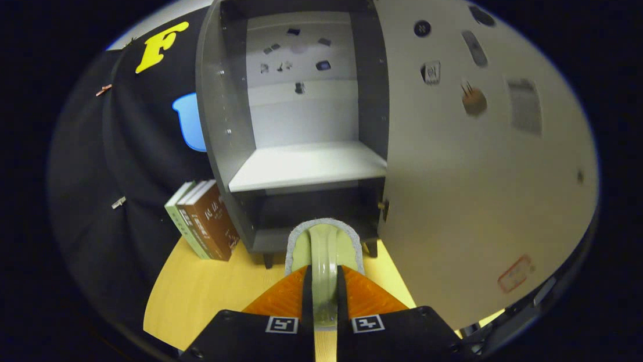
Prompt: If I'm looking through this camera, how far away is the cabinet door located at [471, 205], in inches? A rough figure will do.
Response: 6

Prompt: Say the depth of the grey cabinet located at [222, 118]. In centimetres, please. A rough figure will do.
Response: 33

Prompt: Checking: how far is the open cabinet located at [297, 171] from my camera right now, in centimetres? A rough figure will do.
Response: 38

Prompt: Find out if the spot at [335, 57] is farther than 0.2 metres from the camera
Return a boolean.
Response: true

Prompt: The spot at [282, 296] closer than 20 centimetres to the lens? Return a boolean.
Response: true

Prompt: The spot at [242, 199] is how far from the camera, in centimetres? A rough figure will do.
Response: 40

